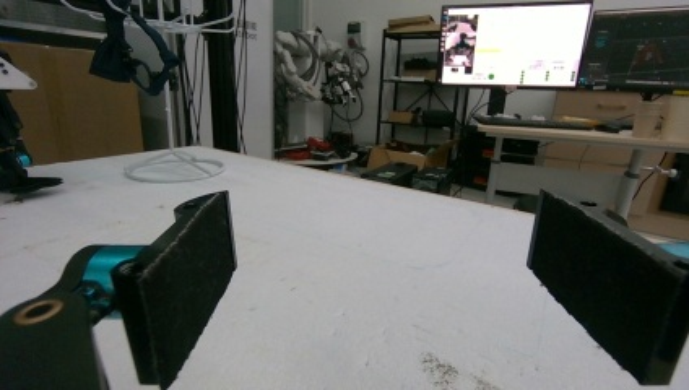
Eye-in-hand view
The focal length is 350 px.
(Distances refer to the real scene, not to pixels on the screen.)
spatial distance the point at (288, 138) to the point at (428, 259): 3.06m
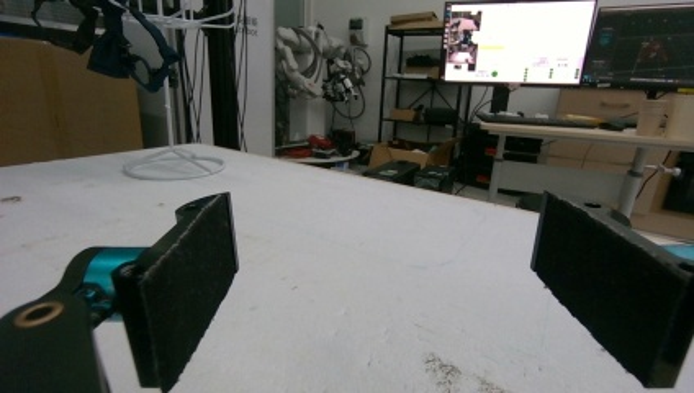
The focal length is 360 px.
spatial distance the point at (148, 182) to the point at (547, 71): 1.64m
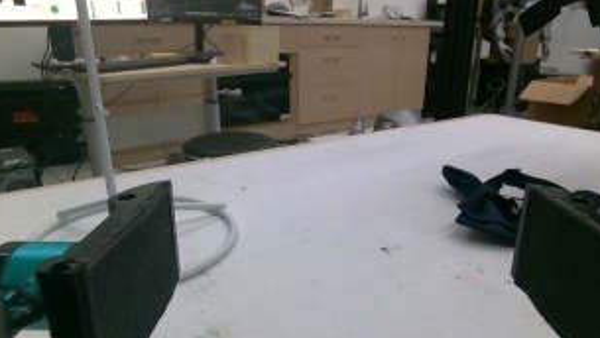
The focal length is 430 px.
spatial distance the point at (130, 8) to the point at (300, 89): 1.55m
